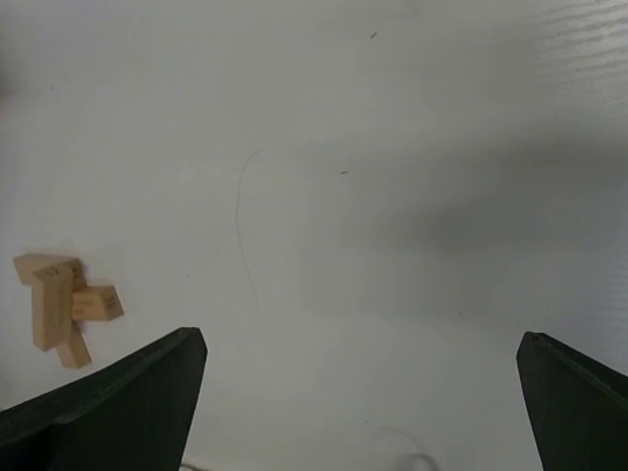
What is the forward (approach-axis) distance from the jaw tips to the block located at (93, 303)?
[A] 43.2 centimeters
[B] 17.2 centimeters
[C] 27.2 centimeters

B

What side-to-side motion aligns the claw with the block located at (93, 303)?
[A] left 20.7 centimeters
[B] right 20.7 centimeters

A

